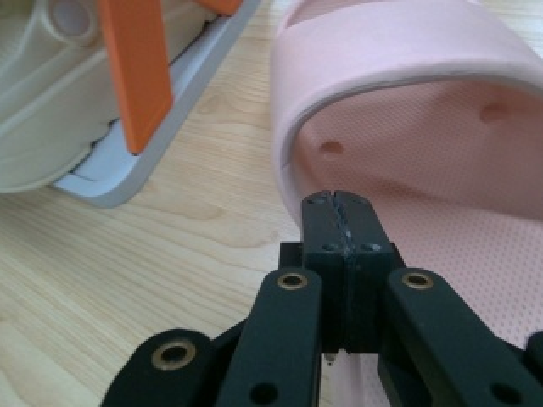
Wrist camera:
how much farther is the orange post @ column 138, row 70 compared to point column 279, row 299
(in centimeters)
Roughly 12.1 centimeters
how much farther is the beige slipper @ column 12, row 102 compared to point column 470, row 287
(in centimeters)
Roughly 6.6 centimeters
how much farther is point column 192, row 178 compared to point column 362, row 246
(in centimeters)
Roughly 12.3 centimeters
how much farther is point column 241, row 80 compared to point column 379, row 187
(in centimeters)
Roughly 6.0 centimeters
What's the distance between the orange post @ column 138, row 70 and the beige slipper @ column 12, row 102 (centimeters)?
Roughly 5.9 centimeters
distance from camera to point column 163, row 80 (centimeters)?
Roughly 20.4 centimeters
